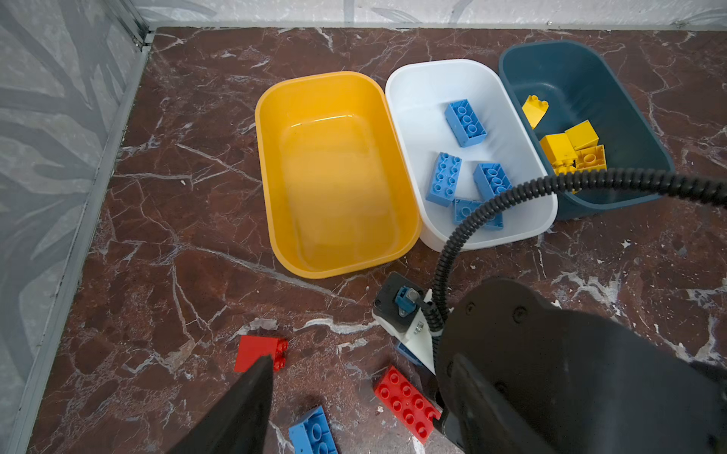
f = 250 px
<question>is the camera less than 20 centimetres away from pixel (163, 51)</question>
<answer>no</answer>
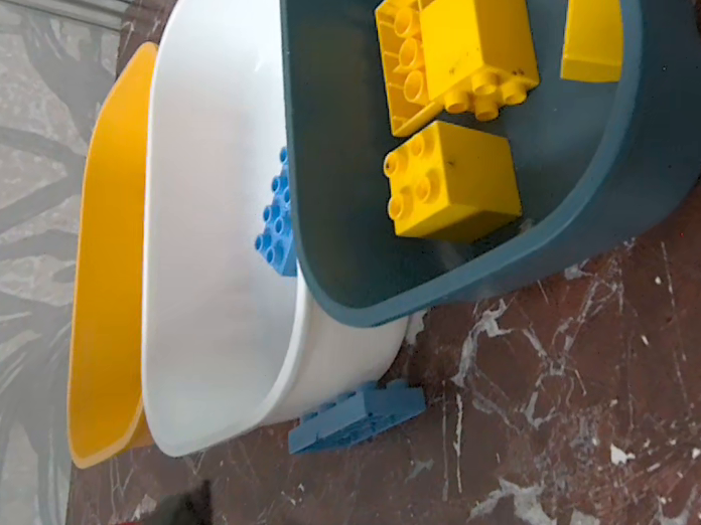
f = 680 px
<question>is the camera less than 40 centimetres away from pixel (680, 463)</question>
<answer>yes</answer>
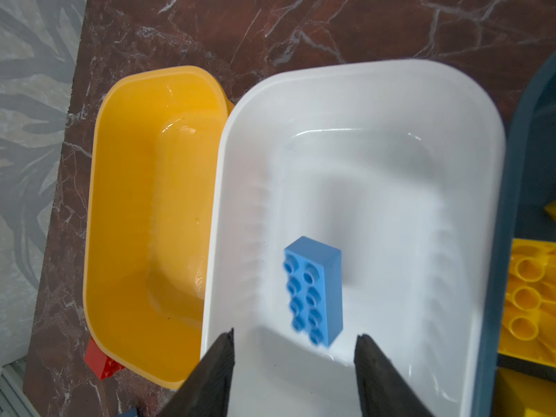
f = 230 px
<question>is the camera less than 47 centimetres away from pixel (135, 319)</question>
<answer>yes</answer>
